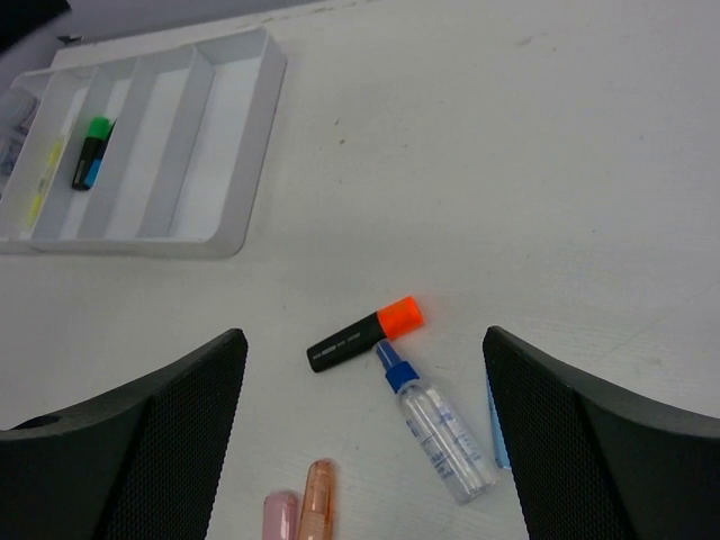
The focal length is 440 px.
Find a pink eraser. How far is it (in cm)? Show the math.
Position in the image: (279, 515)
Edge pixels: (263, 515), (298, 515)
Span in pixels = 298 - 263 = 35 px
Real span ≈ 2.9 cm
Depth = focal length * real span / span in pixels = 440 * 2.9 / 35 = 36.5 cm
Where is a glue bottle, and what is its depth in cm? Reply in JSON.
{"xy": [440, 423], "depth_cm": 31.8}
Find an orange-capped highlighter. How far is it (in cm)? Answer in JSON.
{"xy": [366, 334], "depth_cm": 36.9}
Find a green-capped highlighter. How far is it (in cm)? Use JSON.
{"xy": [92, 153], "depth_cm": 57.0}
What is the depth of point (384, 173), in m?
0.432
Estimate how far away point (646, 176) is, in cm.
34.8
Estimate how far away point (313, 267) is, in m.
0.425
